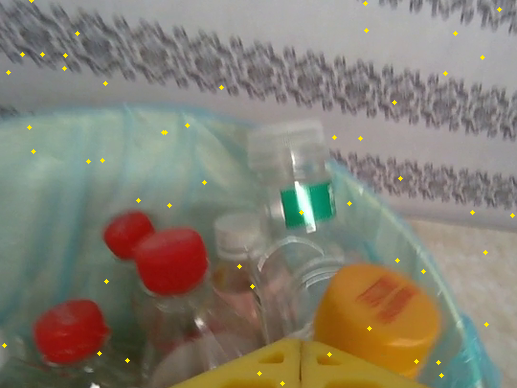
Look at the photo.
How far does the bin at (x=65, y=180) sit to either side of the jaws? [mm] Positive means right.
-133
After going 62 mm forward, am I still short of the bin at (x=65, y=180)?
Yes
